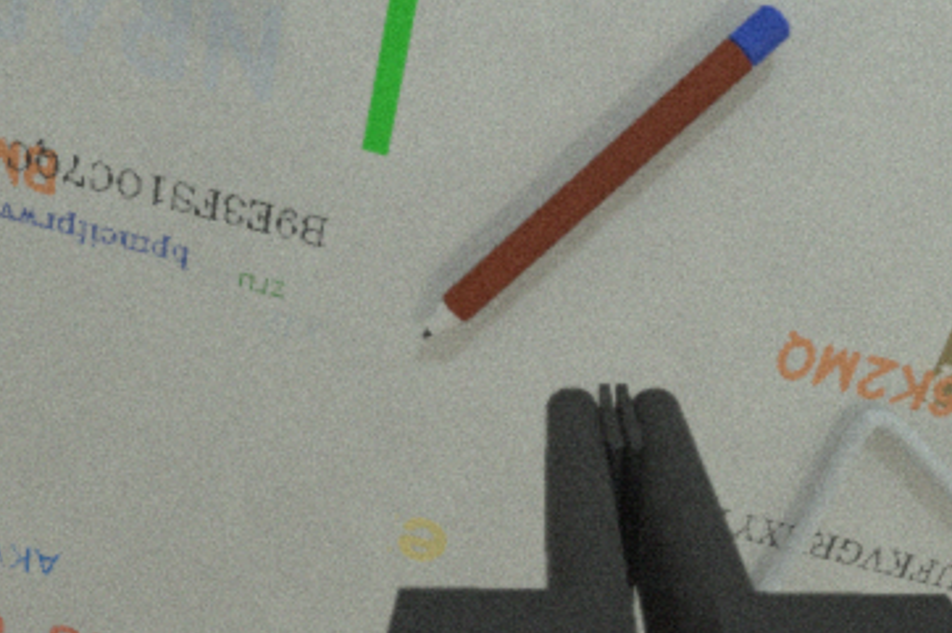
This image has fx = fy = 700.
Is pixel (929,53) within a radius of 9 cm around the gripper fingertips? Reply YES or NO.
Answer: NO
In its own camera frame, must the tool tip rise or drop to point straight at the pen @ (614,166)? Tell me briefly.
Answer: In image space, the end effector points at the pen @ (614,166) after moving up.
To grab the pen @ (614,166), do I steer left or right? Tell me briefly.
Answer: Compared with the jaws, the pen @ (614,166) is off to the right.
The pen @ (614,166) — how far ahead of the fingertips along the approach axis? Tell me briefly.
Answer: For the fingertips to be even with the pen @ (614,166), the arm must advance 10.1 cm.
